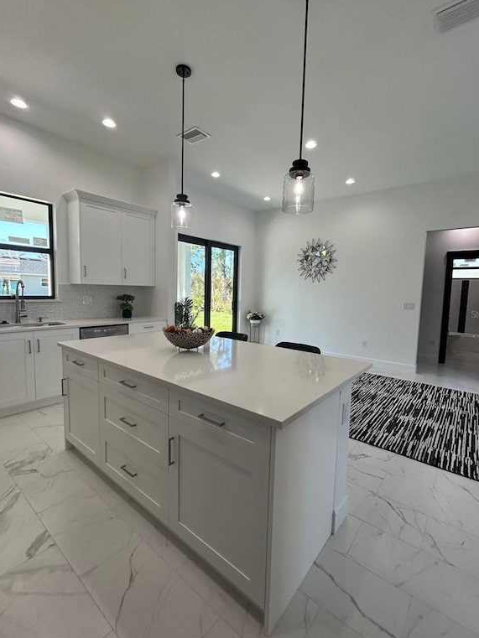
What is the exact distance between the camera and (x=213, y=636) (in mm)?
1169

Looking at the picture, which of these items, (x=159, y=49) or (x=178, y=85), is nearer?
(x=159, y=49)

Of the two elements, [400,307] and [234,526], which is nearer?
[234,526]

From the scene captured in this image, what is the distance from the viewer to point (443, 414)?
322 centimetres

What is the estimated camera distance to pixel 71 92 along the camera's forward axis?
2.75 m

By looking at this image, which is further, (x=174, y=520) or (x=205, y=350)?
(x=205, y=350)

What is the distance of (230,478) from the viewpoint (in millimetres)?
1228

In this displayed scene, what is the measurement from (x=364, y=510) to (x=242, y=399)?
4.44 ft

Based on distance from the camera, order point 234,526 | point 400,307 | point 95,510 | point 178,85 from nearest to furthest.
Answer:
point 234,526 < point 95,510 < point 178,85 < point 400,307

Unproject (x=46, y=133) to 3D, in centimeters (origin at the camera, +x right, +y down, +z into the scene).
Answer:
(-233, -225, 355)

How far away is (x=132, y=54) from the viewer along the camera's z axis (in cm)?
224

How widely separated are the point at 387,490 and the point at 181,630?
1.52m

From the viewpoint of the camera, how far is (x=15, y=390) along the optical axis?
3.05 meters

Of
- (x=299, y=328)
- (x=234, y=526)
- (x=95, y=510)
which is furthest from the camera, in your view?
(x=299, y=328)

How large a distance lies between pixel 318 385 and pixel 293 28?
237 centimetres

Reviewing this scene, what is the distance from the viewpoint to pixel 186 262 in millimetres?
5369

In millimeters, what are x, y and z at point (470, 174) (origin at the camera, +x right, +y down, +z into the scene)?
(3442, -2154, 4244)

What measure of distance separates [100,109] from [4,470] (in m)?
3.37

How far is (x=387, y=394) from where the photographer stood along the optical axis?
385 cm

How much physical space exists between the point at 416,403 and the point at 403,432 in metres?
0.90

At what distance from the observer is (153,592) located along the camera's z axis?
1.34 meters

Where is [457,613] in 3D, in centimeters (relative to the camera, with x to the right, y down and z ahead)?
(93, 126, 125)

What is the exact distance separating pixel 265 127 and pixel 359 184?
238 cm
